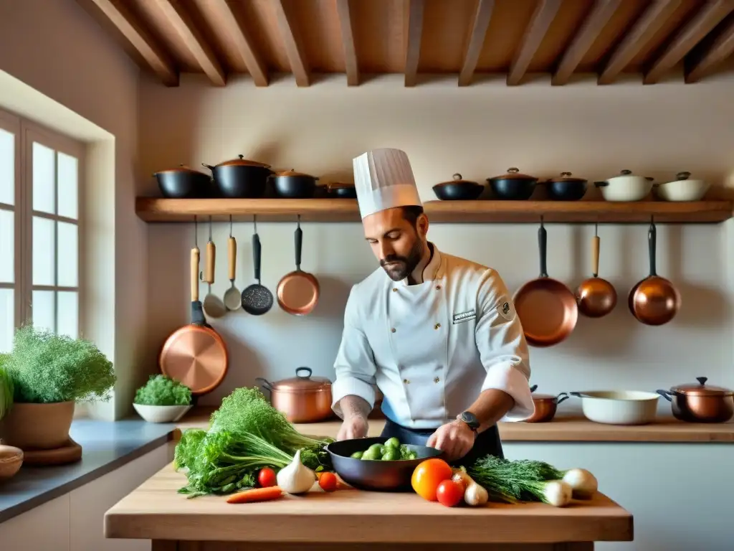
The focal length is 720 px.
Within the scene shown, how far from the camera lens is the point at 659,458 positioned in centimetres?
302

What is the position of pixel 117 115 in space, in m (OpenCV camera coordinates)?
(-1.14, -0.73, 3.27)

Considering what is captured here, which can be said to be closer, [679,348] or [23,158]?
[23,158]

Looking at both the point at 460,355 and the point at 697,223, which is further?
the point at 697,223

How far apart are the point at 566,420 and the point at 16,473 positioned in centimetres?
224

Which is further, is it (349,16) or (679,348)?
(679,348)

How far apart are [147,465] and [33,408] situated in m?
0.67

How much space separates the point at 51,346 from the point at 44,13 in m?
1.17

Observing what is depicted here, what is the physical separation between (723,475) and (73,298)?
9.45 feet

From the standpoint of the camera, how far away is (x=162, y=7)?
2.66 metres

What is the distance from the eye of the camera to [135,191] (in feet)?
11.4

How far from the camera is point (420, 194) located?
3.55m

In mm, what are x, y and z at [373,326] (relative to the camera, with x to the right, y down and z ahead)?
(20, 162, 2299)

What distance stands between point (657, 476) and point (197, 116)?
272 centimetres

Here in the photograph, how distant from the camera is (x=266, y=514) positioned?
144 cm

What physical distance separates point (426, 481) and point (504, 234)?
88.1 inches

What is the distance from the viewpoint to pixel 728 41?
304 cm

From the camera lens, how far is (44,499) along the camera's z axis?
1.95 m

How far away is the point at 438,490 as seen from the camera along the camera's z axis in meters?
1.49

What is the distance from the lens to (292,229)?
11.8 ft

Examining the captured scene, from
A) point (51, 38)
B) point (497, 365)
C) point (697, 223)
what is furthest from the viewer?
point (697, 223)

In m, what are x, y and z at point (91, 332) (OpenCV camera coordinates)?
(-1.23, 0.25, 3.20)

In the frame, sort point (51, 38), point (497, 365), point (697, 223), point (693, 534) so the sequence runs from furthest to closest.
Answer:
point (697, 223) → point (693, 534) → point (51, 38) → point (497, 365)
